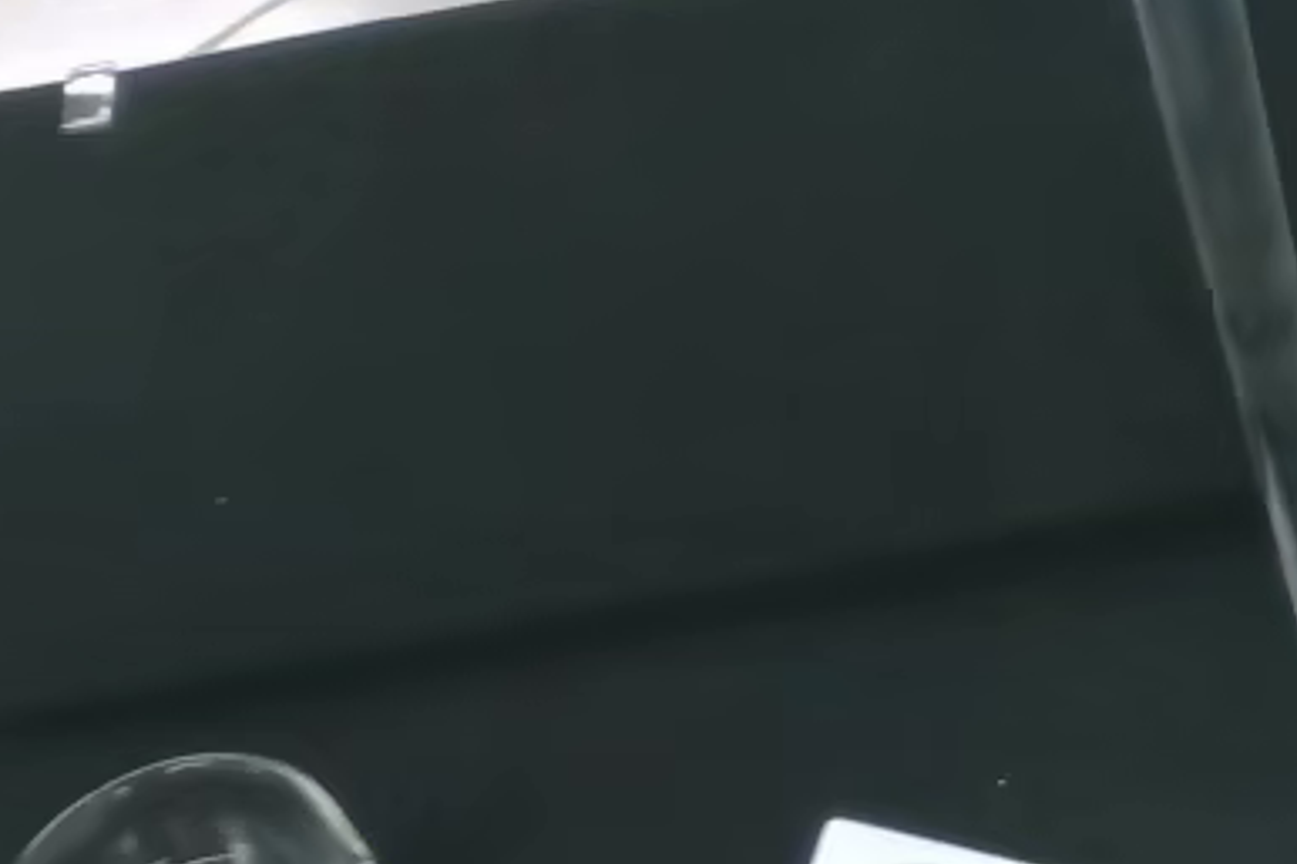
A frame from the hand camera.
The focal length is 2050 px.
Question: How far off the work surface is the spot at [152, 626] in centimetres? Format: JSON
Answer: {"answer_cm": 0.0}

